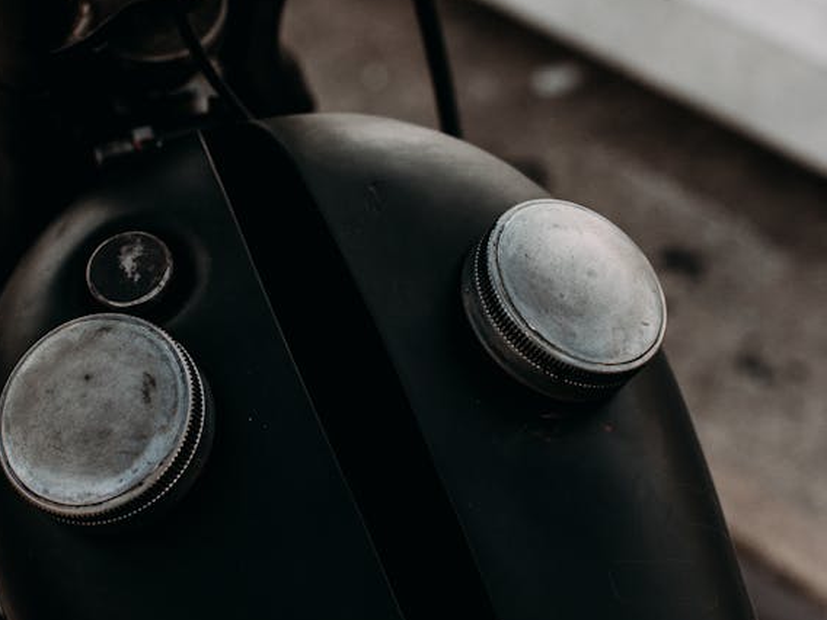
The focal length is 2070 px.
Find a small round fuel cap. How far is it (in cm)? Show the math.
Pixel: (104, 419)
Edge pixels: (9, 479), (194, 363)
Size in the image = sqrt((194 - 9)^2 + (479 - 363)^2) = 218 px
Physical size: about 9.3 cm
Distance = focal length * physical size / size in the image = 2070 * 9.3 / 218 = 88.3 cm
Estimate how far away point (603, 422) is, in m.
0.923
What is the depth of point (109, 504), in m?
0.865
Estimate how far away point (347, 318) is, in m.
0.938
